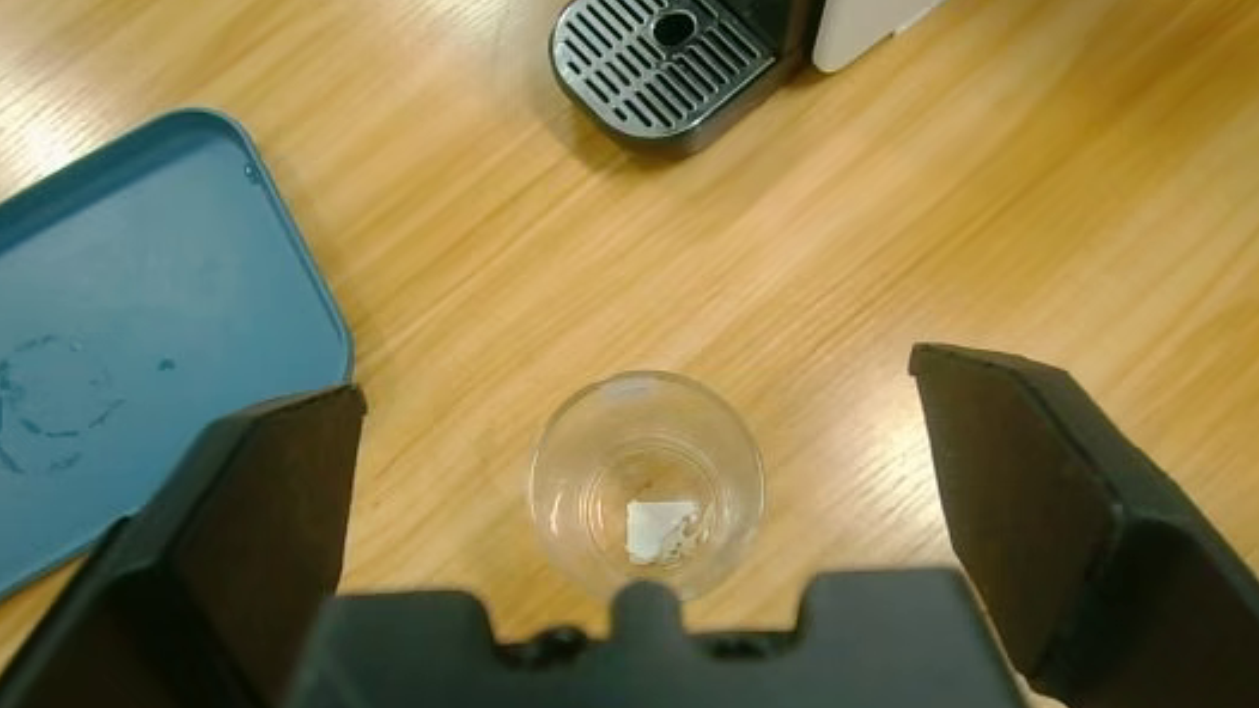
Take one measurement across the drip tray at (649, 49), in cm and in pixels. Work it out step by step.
True size: about 7.5 cm
Edges: (595, 119), (714, 1)
Size in pixels = sqrt((714 - 595)^2 + (119 - 1)^2) = 168 px
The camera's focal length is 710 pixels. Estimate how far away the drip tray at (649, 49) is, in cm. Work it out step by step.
Distance = focal length * true size / size in pixels = 710 * 7.5 / 168 = 31.7 cm
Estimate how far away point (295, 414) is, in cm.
10.0
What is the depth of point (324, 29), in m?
0.35
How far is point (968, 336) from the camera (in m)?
0.30
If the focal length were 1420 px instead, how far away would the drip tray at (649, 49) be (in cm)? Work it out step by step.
Distance = focal length * true size / size in pixels = 1420 * 7.5 / 168 = 63.4 cm
